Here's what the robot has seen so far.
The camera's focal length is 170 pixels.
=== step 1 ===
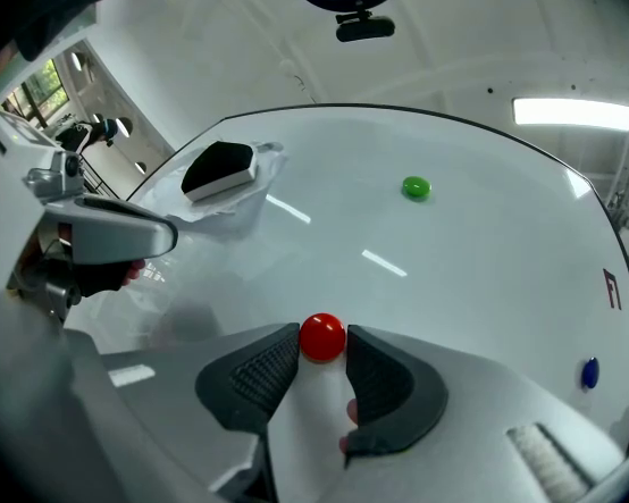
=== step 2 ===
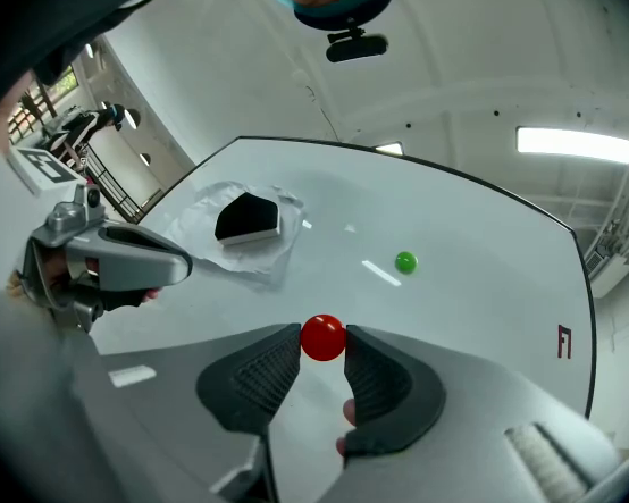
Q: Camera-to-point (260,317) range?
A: Approx. 22.1 cm.
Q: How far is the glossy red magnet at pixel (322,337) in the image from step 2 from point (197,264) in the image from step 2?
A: Approx. 27.8 cm.
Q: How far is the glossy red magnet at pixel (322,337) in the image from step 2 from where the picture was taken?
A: Approx. 11.2 cm.
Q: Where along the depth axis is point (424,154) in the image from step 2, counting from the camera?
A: Approx. 185.0 cm.
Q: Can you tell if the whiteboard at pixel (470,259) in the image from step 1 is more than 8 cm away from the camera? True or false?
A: True.
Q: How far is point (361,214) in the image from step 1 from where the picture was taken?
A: Approx. 15.6 cm.
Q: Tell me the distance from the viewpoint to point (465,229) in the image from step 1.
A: Approx. 12.5 cm.
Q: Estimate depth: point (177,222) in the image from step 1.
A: Approx. 21.5 cm.
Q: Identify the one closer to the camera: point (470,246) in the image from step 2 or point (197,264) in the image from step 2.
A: Point (470,246) in the image from step 2.
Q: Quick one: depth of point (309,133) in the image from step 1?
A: Approx. 27.1 cm.
